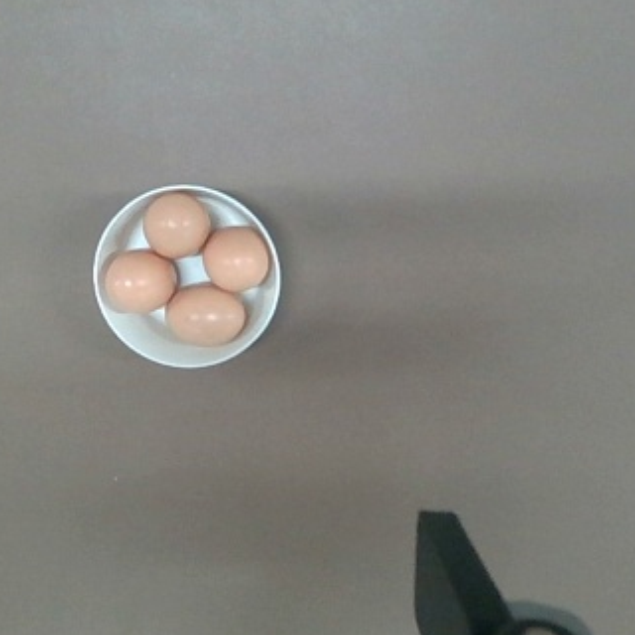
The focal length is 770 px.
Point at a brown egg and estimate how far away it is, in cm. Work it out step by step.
Position in the image: (207, 316)
Opposite edges: (165, 315), (245, 315)
Apparent size = 245 - 165 = 80 px
Actual size ≈ 5.1 cm
Depth = focal length × actual size / apparent size = 770 × 5.1 / 80 = 49.1 cm
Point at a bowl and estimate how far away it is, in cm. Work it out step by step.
Position in the image: (145, 334)
Opposite edges: (94, 276), (280, 276)
Apparent size = 280 - 94 = 186 px
Actual size ≈ 12.1 cm
Depth = focal length × actual size / apparent size = 770 × 12.1 / 186 = 50.1 cm
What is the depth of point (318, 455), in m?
0.557
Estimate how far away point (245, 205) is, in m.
0.522
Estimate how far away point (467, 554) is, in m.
0.128
